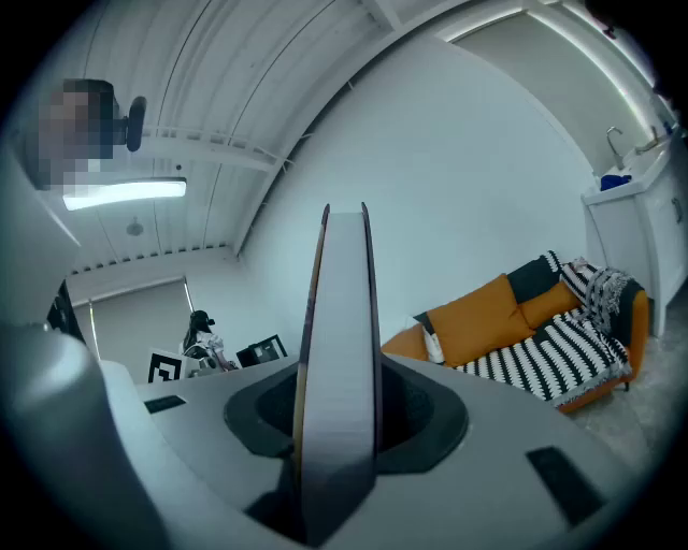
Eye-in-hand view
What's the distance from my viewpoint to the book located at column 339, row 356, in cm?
7.0 cm
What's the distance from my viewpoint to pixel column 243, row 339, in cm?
216.6 cm
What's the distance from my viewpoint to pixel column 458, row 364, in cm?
72.0 cm
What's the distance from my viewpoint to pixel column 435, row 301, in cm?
106.6 cm
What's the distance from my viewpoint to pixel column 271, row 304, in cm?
242.0 cm
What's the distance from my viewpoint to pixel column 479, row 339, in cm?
67.9 cm
